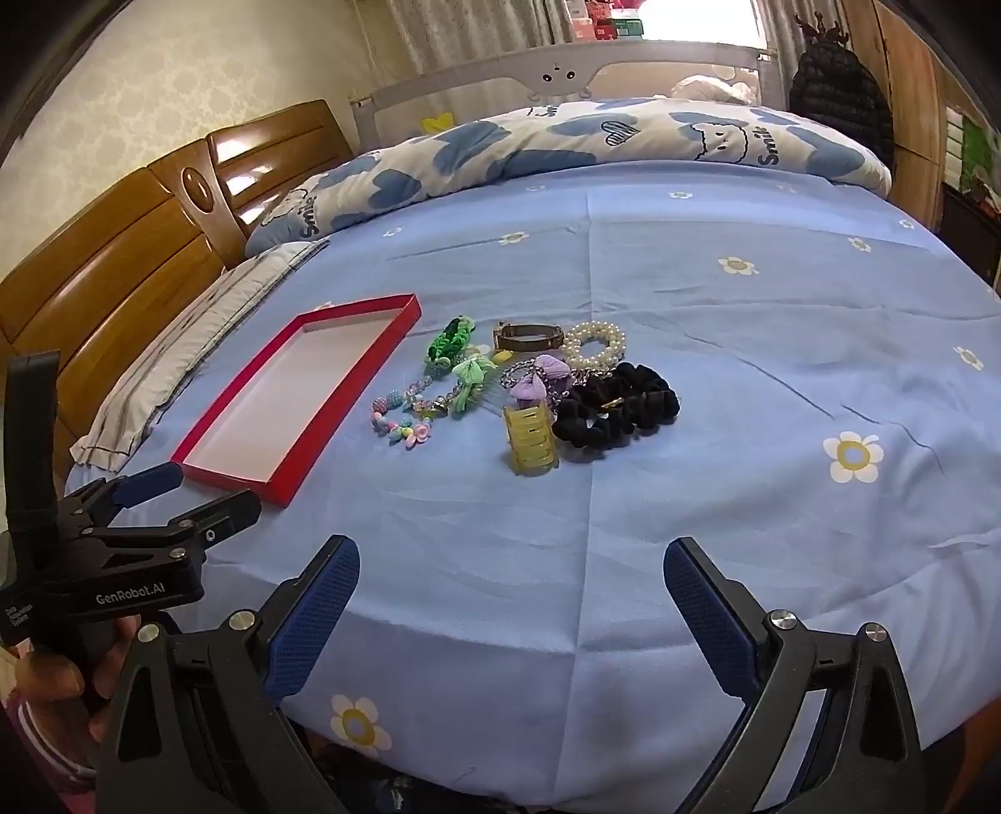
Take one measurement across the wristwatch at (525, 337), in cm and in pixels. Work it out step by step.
Real span ≈ 6.0 cm
Opposite edges: (493, 336), (563, 340)
Span in pixels = sqrt((563 - 493)^2 + (340 - 336)^2) = 70 px
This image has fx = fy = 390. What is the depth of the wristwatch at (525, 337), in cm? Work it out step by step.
Depth = focal length * real span / span in pixels = 390 * 6.0 / 70 = 33.4 cm
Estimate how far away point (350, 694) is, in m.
0.157
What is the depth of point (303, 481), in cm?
27.5
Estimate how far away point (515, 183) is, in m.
0.807
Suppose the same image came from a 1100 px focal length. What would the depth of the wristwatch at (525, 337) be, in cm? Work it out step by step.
Depth = focal length * real span / span in pixels = 1100 * 6.0 / 70 = 94.3 cm
